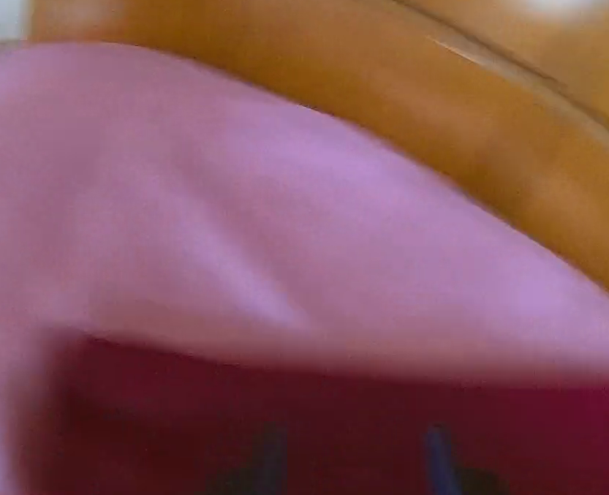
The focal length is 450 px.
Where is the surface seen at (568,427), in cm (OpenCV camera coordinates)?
(16.4, 10.8, 23.0)

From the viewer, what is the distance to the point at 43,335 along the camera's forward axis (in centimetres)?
18.9

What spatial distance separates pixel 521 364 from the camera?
27.2 centimetres

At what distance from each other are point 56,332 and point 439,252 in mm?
262

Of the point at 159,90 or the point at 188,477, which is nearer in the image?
the point at 188,477

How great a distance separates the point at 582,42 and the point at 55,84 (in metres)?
0.490

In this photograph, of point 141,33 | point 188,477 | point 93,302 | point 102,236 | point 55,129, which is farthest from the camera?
point 141,33

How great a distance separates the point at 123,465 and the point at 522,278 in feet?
1.040

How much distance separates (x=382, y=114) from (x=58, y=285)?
406mm

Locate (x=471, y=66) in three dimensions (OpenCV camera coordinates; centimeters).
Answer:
(16.9, -20.0, 43.5)

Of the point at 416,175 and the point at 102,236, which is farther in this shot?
the point at 416,175

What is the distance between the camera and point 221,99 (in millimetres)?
386

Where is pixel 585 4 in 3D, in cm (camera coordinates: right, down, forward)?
(26.2, -25.7, 34.0)

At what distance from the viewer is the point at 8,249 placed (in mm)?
215

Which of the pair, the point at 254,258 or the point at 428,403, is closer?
the point at 428,403

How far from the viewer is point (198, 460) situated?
17.1 centimetres

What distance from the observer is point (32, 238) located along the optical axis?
0.742ft

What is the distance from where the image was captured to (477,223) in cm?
37.0

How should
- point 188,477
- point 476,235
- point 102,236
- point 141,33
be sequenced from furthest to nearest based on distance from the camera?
point 141,33
point 476,235
point 102,236
point 188,477

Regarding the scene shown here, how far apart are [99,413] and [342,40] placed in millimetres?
460

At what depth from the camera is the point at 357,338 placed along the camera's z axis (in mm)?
248

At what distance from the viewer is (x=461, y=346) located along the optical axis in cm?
26.8

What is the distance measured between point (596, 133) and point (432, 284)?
0.283m
